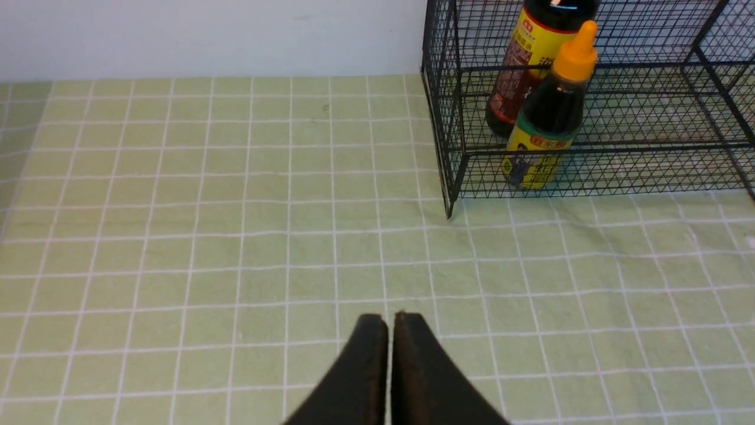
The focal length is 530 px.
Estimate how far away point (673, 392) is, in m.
0.483
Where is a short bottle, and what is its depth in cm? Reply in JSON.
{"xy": [549, 118], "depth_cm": 47.0}
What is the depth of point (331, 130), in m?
0.632
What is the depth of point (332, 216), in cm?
57.0
